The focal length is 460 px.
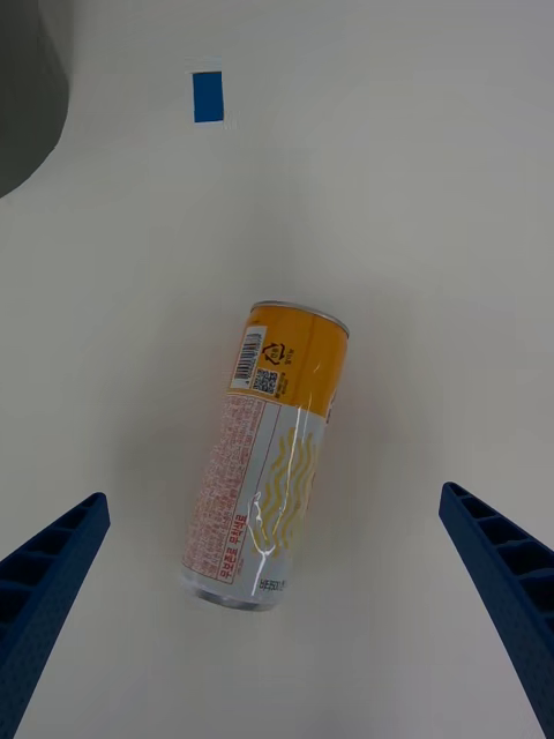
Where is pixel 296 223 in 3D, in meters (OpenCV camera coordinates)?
(0.014, -0.090, 0.272)

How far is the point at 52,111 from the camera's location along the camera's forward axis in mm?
270

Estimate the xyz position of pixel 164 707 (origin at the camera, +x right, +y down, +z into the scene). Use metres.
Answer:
(-0.053, 0.164, 0.219)

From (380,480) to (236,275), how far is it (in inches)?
5.55

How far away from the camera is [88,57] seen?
0.30 m

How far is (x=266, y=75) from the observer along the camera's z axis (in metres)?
0.29

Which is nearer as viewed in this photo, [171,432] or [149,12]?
[171,432]

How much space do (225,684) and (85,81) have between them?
0.36 m

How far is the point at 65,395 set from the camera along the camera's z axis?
250 mm

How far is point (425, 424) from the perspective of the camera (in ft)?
0.81

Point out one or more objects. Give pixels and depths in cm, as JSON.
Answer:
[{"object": "can", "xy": [271, 450], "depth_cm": 19.5}]

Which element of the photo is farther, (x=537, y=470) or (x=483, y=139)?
(x=483, y=139)

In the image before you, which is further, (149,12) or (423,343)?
(149,12)

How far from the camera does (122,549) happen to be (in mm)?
234

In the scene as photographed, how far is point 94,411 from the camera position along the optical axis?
0.25 metres

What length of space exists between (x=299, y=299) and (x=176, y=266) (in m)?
0.07

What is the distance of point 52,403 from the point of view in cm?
24.9

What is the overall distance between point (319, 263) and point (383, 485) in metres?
0.13
